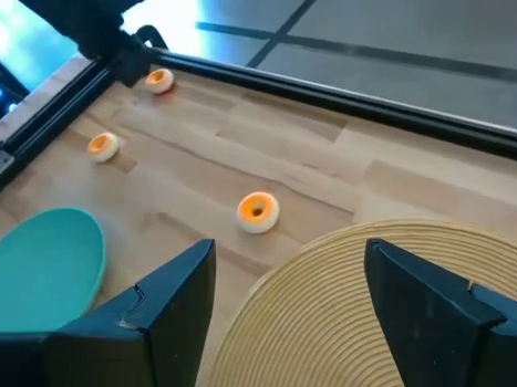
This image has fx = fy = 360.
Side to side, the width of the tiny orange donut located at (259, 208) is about 1.8 inches.
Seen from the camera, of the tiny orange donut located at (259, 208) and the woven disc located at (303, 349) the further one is the tiny orange donut.
